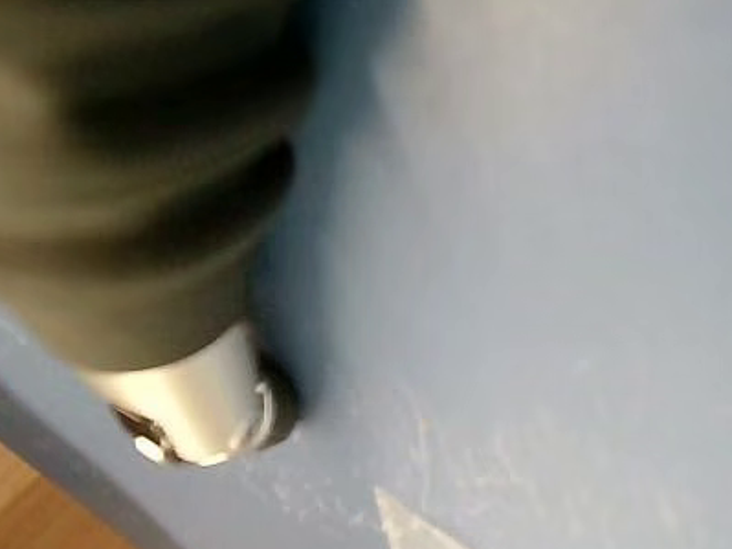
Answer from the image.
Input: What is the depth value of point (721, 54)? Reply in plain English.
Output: Seen from the camera, point (721, 54) lies at a depth of 2.7 in.
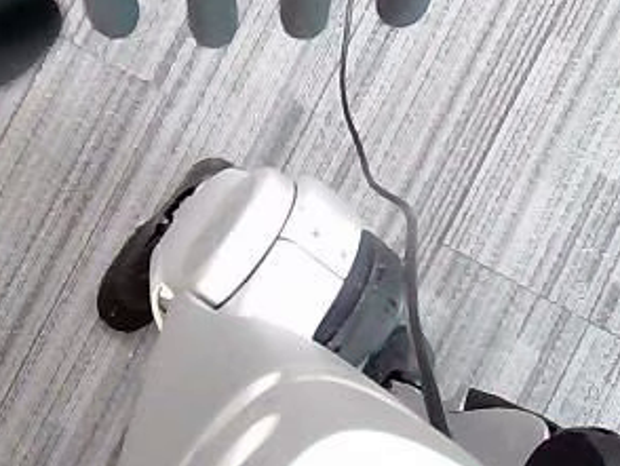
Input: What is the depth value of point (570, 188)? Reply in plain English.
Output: Seen from the camera, point (570, 188) lies at a depth of 25.7 in.
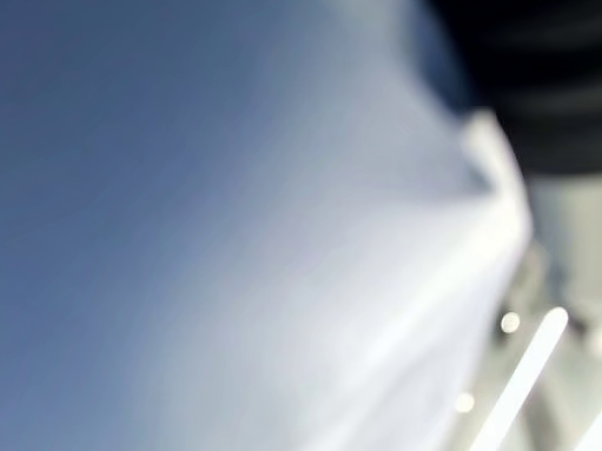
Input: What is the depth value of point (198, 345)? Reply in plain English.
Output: Seen from the camera, point (198, 345) lies at a depth of 2.6 in.
